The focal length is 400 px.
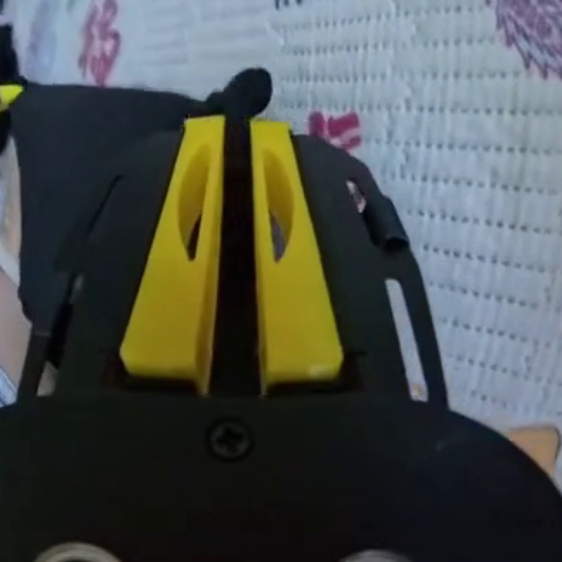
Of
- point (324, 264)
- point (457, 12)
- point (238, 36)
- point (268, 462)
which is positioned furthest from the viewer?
point (238, 36)

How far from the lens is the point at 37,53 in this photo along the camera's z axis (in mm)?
428

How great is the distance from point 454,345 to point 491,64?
10.1cm

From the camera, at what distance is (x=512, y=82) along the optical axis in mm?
112

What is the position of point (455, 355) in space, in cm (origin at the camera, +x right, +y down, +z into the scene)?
(6.5, 3.1, 14.8)

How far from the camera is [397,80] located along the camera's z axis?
0.449 feet

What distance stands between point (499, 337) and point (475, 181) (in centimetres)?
5.6

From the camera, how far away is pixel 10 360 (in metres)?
0.563

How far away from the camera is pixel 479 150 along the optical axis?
12.6 centimetres

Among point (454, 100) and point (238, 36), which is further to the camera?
point (238, 36)

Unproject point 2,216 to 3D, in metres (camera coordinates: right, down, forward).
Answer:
(-0.497, -0.082, 0.611)

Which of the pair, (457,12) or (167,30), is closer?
(457,12)

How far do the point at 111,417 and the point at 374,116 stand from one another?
0.138 metres

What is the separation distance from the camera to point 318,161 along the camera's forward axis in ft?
0.321

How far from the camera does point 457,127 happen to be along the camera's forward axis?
128 mm

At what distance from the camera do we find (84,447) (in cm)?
5.2

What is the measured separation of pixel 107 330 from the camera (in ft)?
0.223

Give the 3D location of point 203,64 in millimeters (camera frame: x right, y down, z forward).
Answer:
(-45, -123, 205)

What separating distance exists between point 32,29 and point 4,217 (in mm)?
331

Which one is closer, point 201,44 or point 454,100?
point 454,100

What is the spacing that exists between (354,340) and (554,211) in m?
0.092

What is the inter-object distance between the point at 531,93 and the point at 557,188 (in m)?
0.032

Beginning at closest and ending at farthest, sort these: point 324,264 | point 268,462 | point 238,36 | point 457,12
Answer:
1. point 268,462
2. point 324,264
3. point 457,12
4. point 238,36
